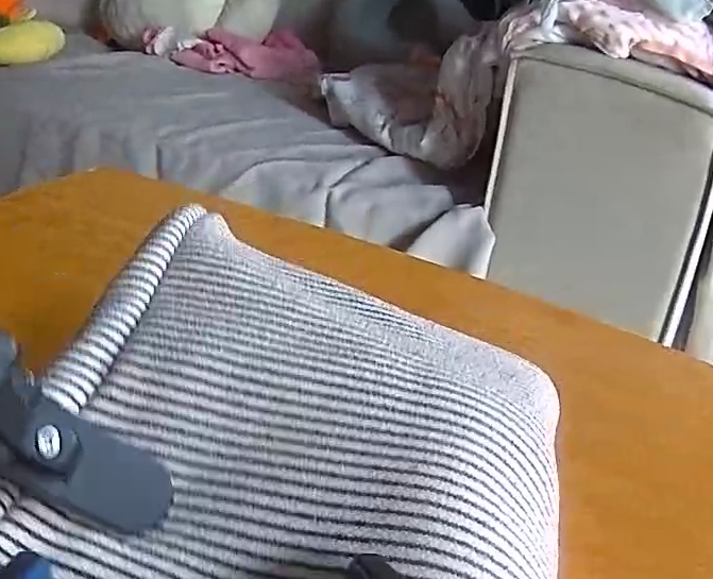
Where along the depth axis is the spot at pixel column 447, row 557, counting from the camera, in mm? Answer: It's 166mm away.
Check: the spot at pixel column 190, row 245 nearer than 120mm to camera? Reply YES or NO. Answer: NO.
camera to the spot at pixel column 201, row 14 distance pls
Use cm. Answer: It's 149.9cm away.
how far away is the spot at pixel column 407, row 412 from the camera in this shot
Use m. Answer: Looks like 0.199m.
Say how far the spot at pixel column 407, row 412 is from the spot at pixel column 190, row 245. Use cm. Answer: Best guess: 9.3cm.
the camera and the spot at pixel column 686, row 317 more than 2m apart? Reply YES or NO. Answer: NO.
